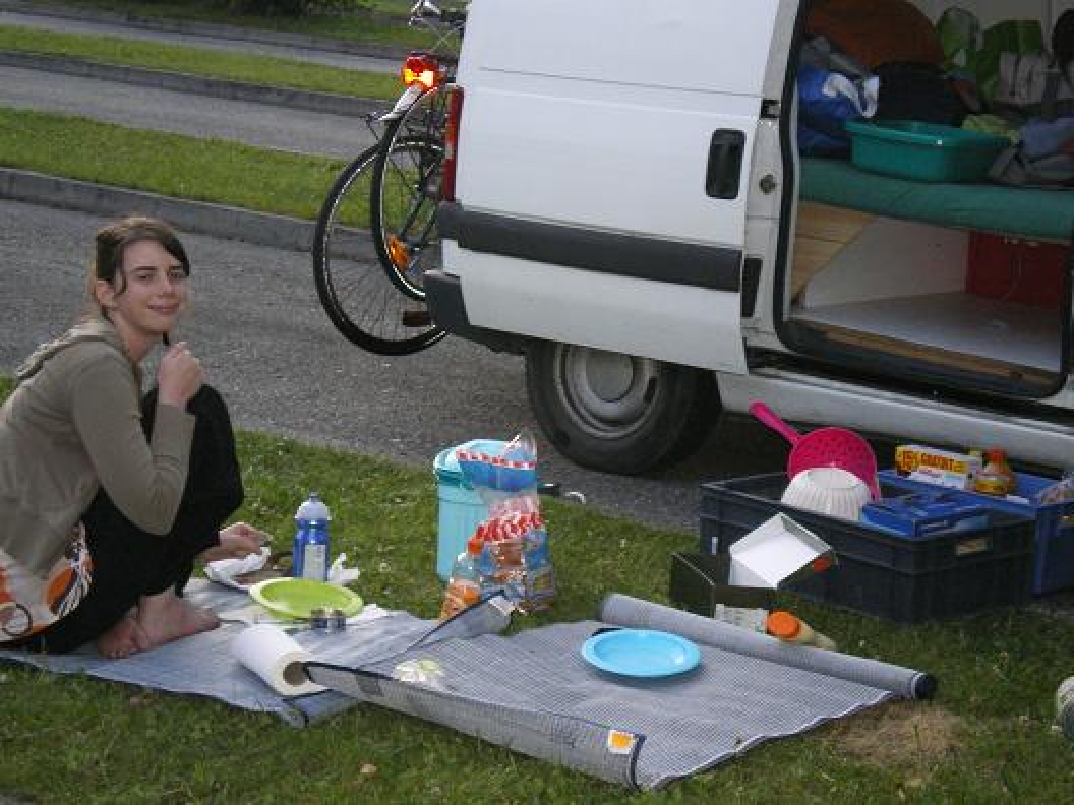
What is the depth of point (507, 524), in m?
5.618
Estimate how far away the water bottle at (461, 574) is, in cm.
554.2
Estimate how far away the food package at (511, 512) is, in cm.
567.8
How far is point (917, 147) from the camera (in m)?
6.859
